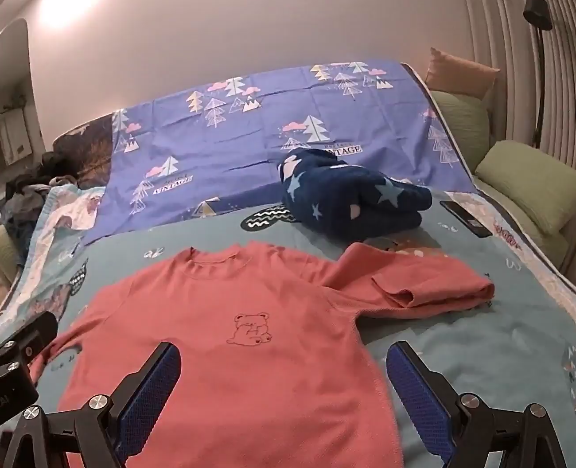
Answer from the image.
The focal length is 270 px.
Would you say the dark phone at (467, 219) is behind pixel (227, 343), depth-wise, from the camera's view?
yes
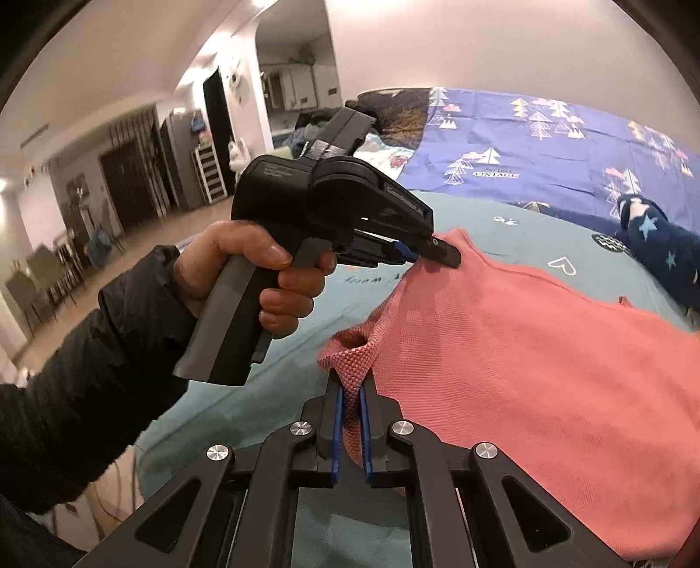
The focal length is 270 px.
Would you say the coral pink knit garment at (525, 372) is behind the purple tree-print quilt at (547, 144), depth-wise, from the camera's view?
no
